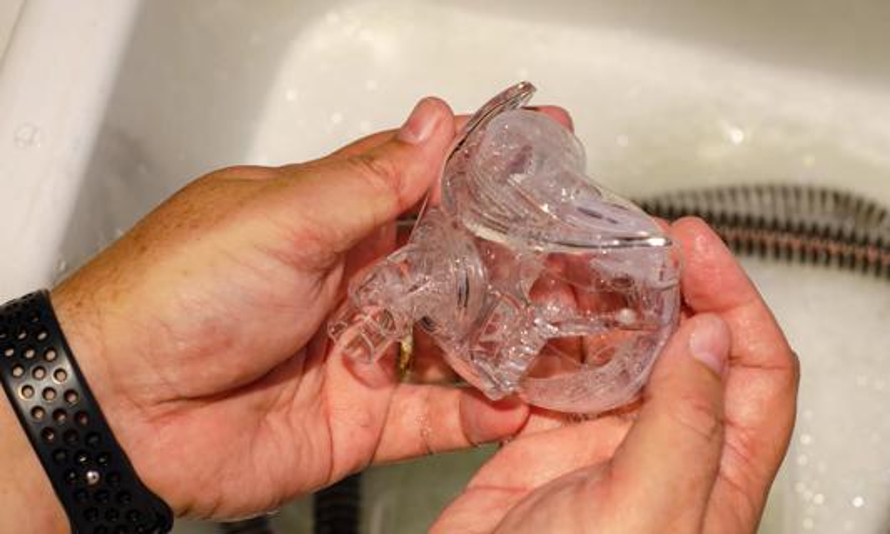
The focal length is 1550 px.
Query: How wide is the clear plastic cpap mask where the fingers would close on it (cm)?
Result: 8.8
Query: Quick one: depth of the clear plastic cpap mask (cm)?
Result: 49.0
